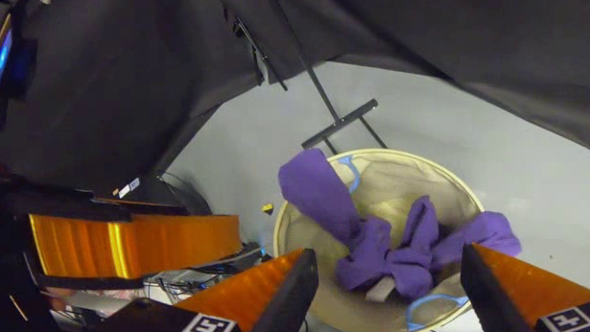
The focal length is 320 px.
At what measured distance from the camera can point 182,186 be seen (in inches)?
48.10

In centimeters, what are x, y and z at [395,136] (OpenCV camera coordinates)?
(32.4, -10.5, 94.5)

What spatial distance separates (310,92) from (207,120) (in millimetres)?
487

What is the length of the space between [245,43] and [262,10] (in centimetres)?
23.9

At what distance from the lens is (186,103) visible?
126.6 cm

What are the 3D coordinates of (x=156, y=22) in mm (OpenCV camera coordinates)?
(-546, -536, 920)

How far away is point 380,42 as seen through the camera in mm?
929

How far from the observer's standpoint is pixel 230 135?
1.199 m

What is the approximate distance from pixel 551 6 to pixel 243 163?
109.6 centimetres

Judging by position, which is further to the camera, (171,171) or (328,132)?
(171,171)

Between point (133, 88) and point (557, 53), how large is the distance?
137.3cm

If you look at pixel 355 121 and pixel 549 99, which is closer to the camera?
pixel 549 99

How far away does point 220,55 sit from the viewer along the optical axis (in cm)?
121.4

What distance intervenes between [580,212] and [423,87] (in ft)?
2.400

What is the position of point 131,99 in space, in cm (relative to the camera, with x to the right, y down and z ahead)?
(-64.6, -24.4, 103.2)

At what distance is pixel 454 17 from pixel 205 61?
0.993 metres

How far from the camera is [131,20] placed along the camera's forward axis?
841 millimetres

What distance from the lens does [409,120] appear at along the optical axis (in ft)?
3.095

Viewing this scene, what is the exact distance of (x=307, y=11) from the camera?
0.956 metres

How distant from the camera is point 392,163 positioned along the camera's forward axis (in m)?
0.540

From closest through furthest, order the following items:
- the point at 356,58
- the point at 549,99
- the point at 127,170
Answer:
1. the point at 549,99
2. the point at 356,58
3. the point at 127,170

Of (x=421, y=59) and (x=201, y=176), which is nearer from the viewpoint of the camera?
(x=421, y=59)

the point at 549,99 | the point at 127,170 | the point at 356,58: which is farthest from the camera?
the point at 127,170
